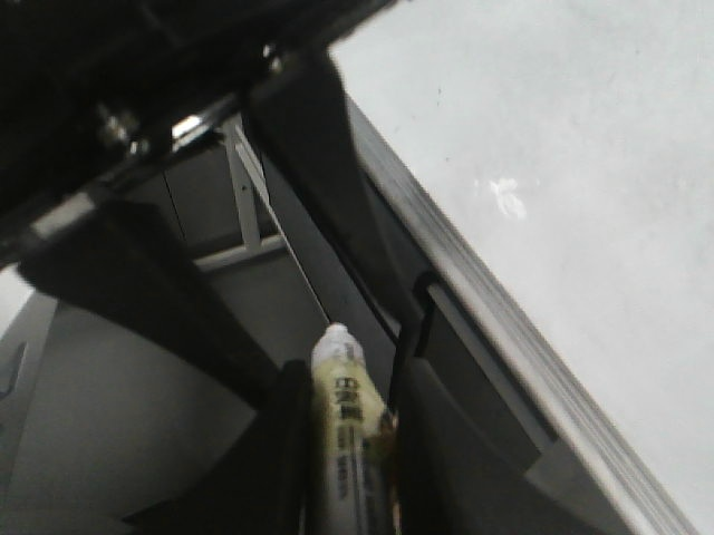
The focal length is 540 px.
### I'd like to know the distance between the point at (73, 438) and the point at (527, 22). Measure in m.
1.178 m.

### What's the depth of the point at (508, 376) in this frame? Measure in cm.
25.0 cm.

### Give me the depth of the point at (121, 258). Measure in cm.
12.8 cm.

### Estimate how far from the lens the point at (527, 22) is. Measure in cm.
27.6 cm.

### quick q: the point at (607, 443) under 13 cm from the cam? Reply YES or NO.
NO.

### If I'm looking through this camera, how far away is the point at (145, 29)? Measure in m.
0.106 m.

